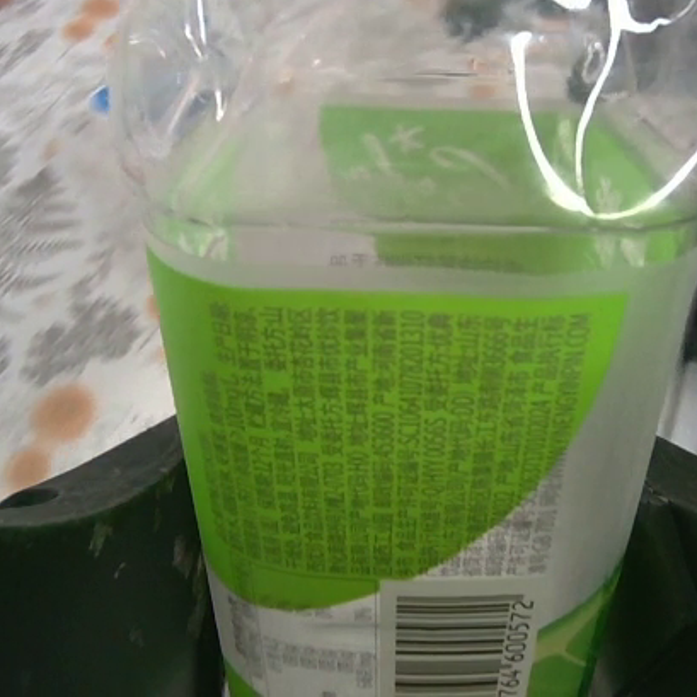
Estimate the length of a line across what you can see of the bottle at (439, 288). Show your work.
True span ≈ 5.1 cm
Edges: (155, 288), (694, 288)
Span in pixels = 694 − 155 = 539 px
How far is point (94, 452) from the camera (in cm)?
44.7
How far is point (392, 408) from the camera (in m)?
0.061
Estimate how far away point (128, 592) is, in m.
0.067
